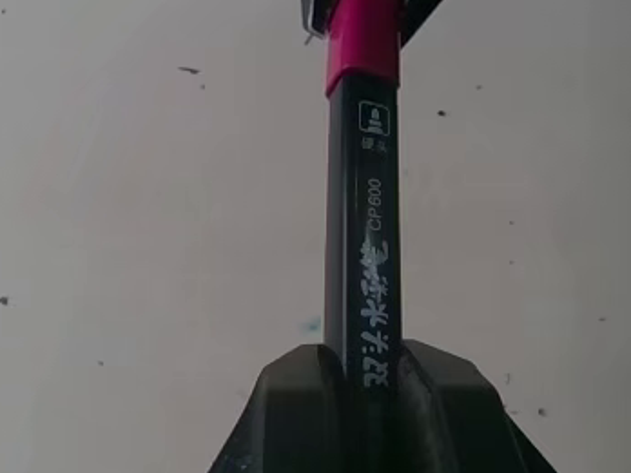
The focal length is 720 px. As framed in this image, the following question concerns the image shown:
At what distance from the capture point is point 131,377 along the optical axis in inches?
6.06

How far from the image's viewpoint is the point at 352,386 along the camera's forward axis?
0.288 feet

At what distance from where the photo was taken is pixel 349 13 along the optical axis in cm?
11.1

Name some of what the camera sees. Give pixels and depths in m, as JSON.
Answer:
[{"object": "marker", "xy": [363, 220], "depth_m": 0.098}]

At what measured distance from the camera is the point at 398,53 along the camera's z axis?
0.362ft

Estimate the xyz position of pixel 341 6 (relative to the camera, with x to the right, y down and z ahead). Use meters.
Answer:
(0.004, -0.035, 0.113)

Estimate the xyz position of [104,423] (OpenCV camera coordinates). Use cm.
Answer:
(-4.5, 4.0, 14.9)

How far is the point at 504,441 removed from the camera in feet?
0.227

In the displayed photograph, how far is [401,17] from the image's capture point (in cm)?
11.5

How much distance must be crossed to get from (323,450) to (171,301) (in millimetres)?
101

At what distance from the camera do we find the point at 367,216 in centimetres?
9.8

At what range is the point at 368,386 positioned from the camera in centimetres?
8.8
